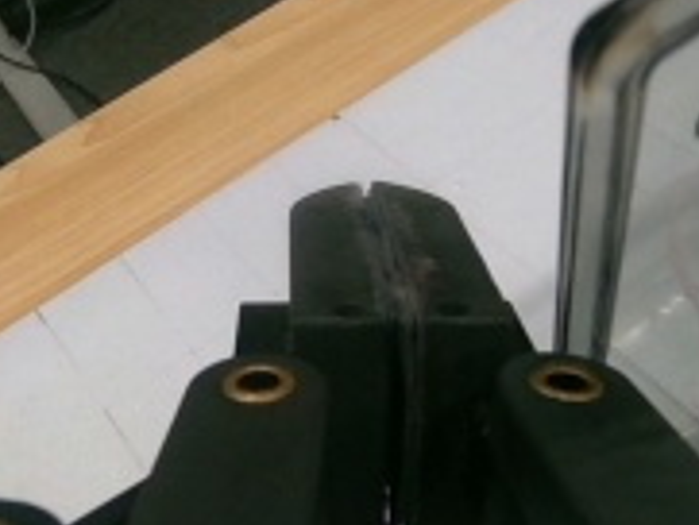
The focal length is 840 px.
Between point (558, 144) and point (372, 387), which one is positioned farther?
point (558, 144)

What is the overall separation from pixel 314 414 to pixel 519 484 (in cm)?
2.0

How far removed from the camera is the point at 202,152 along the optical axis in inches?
12.88

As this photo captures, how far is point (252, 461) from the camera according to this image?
0.068 metres

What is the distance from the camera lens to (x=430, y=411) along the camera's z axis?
3.54 inches

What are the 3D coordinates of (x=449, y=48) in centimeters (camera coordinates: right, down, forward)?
(3.6, -7.7, 31.1)

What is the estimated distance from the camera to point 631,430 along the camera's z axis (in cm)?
7.3

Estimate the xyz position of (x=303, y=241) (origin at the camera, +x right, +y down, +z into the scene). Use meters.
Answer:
(-0.006, -0.003, 0.107)

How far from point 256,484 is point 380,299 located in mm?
33

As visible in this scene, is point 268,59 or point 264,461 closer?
point 264,461

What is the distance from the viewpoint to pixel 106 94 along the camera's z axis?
4.722 feet

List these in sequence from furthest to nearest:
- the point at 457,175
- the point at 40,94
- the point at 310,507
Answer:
1. the point at 40,94
2. the point at 457,175
3. the point at 310,507

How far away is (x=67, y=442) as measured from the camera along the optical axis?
233 millimetres

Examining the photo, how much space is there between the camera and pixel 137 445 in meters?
0.229

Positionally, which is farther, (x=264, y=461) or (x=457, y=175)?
(x=457, y=175)

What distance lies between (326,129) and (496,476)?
0.224 metres

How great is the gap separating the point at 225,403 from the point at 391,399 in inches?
0.86

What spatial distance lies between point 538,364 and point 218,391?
0.032m

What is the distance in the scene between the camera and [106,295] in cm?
26.5

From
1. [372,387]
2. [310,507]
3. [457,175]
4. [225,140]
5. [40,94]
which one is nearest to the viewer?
[310,507]

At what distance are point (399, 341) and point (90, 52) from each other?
155.8cm

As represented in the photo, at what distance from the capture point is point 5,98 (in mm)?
1478

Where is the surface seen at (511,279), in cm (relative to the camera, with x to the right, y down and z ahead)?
(4.6, 0.5, 24.3)
